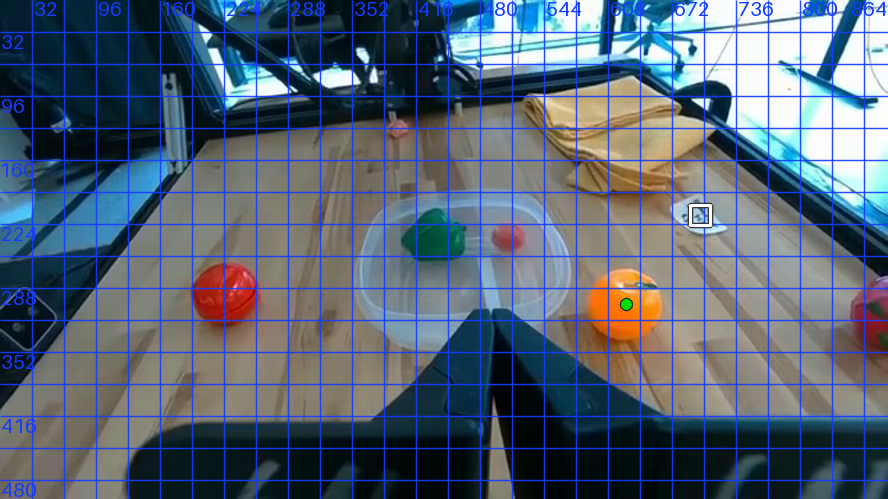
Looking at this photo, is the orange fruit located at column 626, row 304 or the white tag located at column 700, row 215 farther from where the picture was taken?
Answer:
The white tag
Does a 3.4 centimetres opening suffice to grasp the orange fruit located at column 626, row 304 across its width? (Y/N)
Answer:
N
